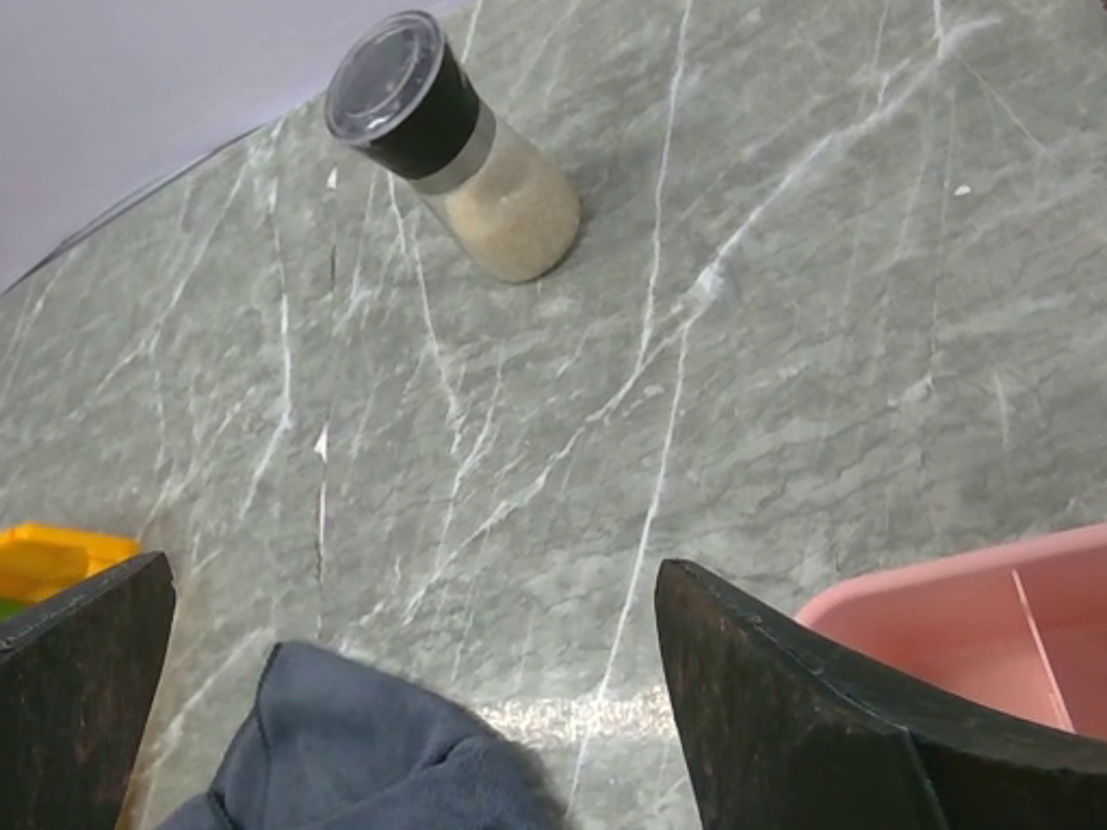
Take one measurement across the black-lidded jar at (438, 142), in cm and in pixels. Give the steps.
True size ~ 13.9 cm
Edges: (355, 43), (545, 271)
Apparent size = sqrt((545 - 355)**2 + (271 - 43)**2) = 297 px
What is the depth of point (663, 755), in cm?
33.0
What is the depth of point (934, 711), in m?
0.08
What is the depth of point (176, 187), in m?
0.70
